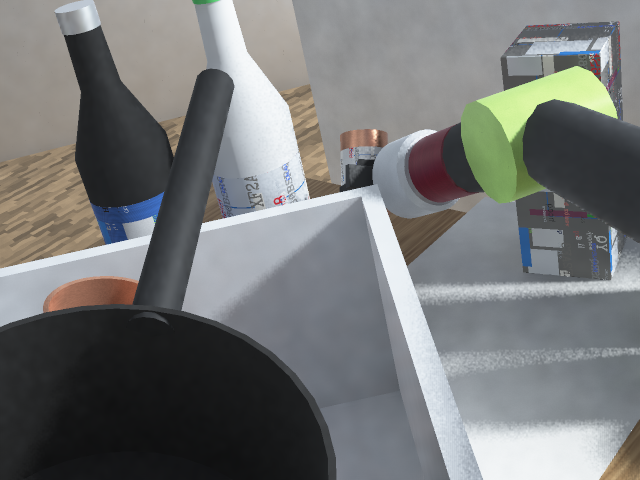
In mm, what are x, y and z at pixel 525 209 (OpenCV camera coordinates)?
(172, -26, 757)

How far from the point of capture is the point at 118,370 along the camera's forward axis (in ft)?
1.33

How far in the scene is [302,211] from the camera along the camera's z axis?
603mm

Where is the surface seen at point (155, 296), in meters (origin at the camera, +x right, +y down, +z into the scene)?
(-0.071, 0.025, 0.393)

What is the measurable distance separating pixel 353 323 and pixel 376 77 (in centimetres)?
56.0

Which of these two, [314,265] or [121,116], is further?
[121,116]

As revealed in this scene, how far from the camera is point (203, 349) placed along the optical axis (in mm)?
393

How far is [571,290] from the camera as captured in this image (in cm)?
75.5

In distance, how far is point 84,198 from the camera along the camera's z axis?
273.0cm

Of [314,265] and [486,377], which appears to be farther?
[486,377]

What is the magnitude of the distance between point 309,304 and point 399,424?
0.11 meters

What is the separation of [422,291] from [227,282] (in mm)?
233

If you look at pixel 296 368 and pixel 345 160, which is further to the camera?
pixel 345 160

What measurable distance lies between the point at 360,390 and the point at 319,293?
0.09m

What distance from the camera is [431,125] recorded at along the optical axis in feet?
3.67

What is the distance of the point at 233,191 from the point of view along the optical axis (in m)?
0.73

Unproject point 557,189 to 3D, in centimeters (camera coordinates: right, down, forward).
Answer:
(13.6, -2.9, 51.7)

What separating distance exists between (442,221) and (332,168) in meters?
0.41

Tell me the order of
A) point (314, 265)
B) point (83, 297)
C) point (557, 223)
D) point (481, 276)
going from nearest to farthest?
point (83, 297) < point (314, 265) < point (557, 223) < point (481, 276)

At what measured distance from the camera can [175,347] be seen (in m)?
0.40

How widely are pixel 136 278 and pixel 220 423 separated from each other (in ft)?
0.73

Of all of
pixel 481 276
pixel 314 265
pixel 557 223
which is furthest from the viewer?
pixel 481 276

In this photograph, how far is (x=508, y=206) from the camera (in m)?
0.90
